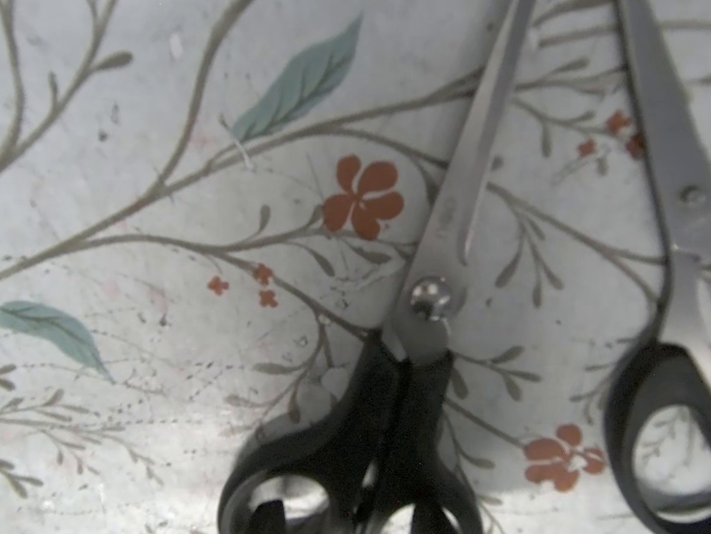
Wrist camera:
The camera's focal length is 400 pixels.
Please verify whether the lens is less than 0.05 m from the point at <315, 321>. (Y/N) N
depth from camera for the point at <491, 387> 0.091 m
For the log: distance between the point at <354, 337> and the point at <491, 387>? 0.033 m
